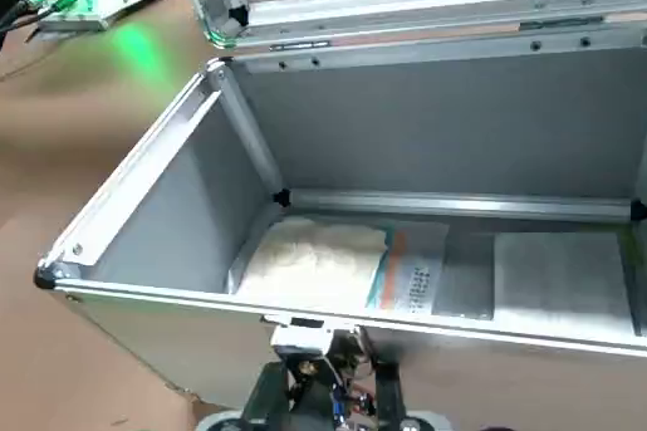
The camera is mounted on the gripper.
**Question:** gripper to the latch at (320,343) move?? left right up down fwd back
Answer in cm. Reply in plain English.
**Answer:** Approximately 0.3 centimeters to the left, 2.0 centimeters up and 1.5 centimeters back.

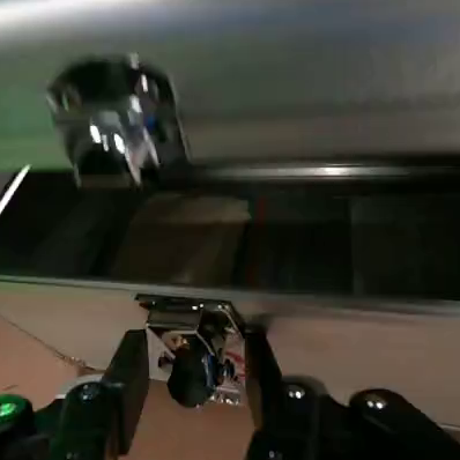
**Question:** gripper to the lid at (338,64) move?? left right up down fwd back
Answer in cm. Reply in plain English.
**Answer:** Approximately 3.4 centimeters to the right, 8.9 centimeters up and 4.5 centimeters back.

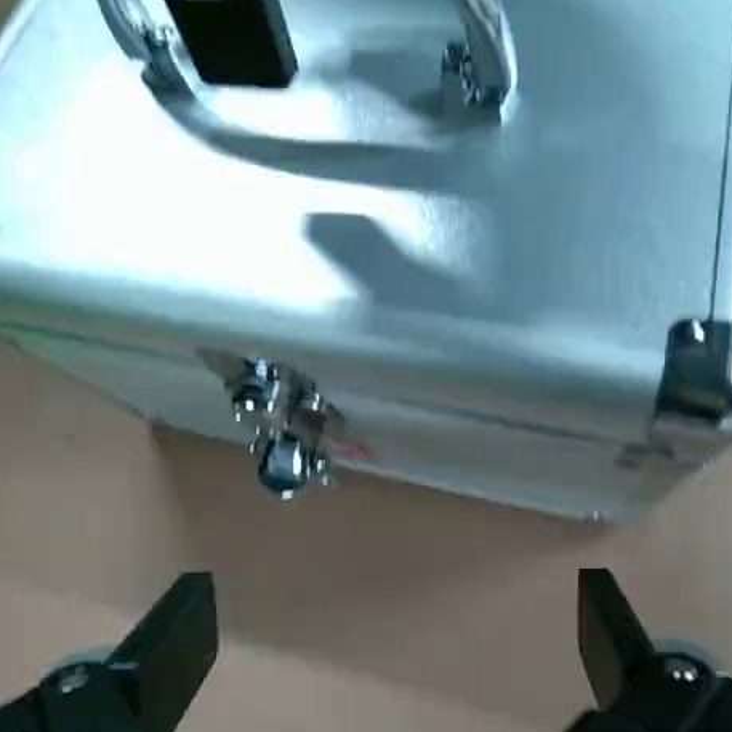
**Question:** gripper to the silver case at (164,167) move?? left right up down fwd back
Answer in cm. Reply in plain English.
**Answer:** Approximately 6.7 centimeters to the left, 10.5 centimeters up and 2.7 centimeters forward.

